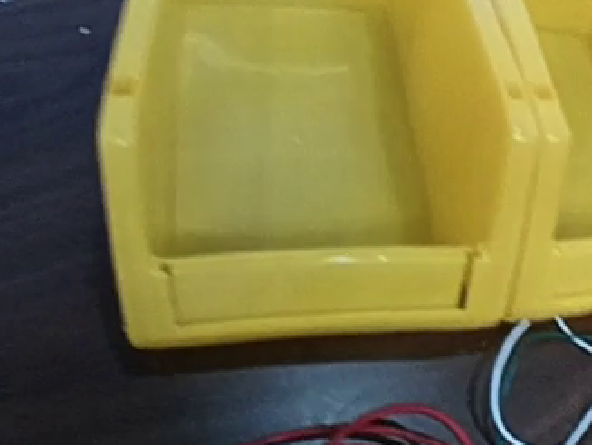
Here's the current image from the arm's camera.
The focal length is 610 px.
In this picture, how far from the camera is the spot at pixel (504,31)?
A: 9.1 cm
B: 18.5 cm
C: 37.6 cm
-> B
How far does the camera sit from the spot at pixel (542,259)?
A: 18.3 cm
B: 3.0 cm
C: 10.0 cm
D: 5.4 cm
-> A
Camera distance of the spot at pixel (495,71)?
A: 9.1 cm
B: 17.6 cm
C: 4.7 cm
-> B
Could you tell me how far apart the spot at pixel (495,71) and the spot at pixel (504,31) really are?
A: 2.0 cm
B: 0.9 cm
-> A
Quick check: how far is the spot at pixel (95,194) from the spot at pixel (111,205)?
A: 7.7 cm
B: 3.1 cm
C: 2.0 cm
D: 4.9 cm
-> A
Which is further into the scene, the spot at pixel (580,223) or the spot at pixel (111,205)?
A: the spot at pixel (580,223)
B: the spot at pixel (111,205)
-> A
